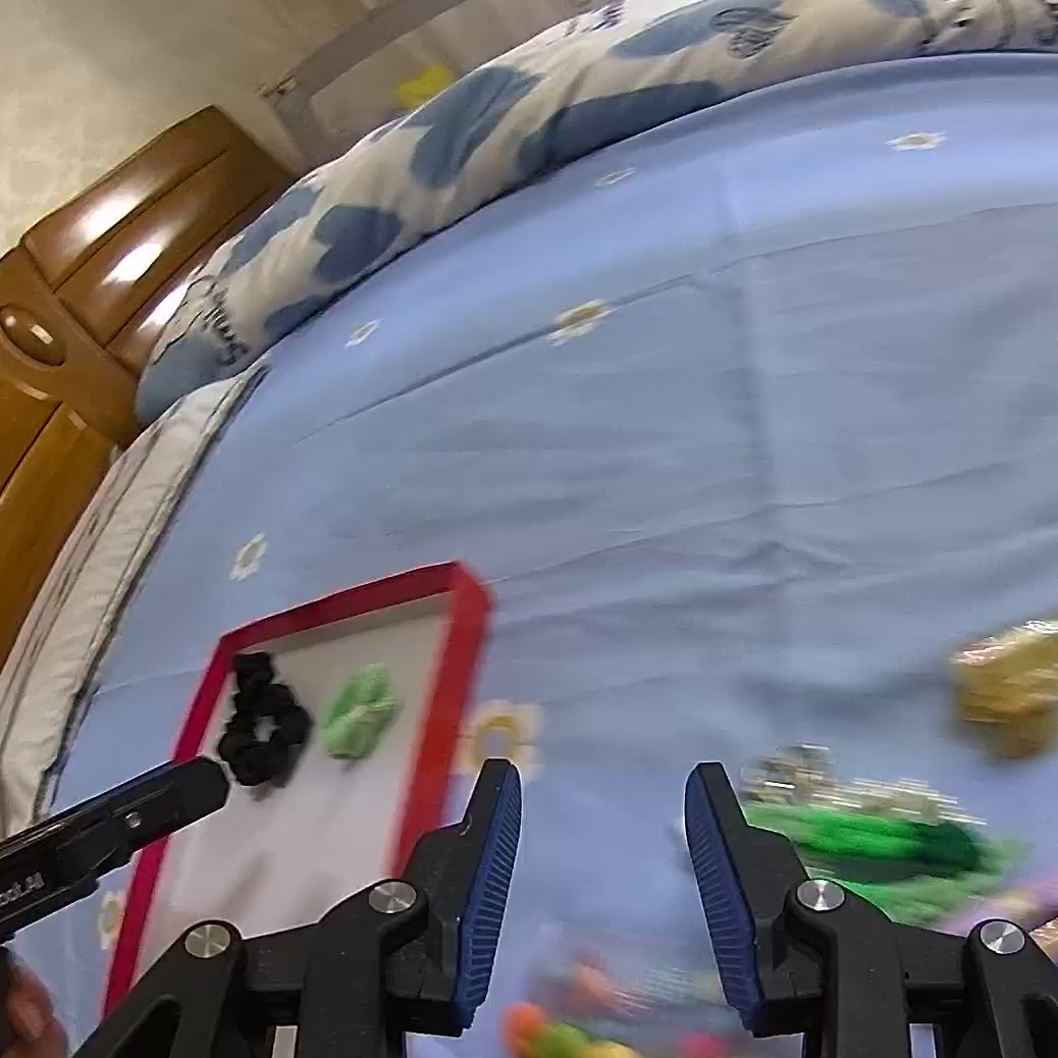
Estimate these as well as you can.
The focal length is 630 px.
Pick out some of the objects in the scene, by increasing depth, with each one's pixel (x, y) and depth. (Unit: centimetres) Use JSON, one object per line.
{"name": "green scrunchie", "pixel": [820, 830], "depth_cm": 15.1}
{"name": "red and white tray", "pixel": [275, 859], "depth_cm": 26.2}
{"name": "green scrunchie", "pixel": [367, 702], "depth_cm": 26.7}
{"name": "black scrunchie", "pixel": [258, 696], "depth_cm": 30.7}

